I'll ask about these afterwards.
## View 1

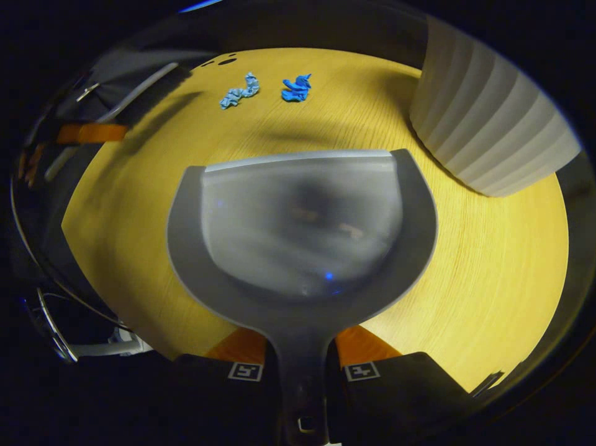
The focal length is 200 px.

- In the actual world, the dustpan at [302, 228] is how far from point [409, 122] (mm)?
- around 188 millimetres
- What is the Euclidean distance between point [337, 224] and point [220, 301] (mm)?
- around 100 millimetres
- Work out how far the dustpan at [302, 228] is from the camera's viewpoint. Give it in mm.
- around 143 millimetres
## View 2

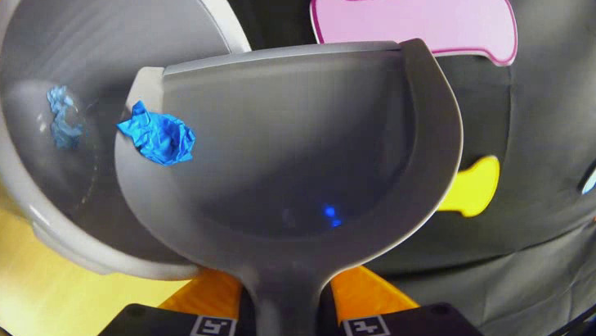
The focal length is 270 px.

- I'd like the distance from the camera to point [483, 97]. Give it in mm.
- around 275 millimetres
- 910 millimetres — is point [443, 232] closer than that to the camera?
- yes
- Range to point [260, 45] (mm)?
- around 294 millimetres
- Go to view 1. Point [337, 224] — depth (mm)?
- around 141 millimetres
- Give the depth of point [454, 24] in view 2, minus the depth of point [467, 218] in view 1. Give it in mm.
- 93 millimetres
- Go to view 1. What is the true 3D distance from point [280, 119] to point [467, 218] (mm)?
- around 221 millimetres
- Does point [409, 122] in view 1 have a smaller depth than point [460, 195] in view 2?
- yes
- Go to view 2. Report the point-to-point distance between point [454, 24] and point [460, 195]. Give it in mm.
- around 303 millimetres
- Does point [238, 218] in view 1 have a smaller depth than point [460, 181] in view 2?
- yes
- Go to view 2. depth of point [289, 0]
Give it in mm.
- around 252 millimetres
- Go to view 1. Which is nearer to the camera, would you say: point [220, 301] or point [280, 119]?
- point [220, 301]
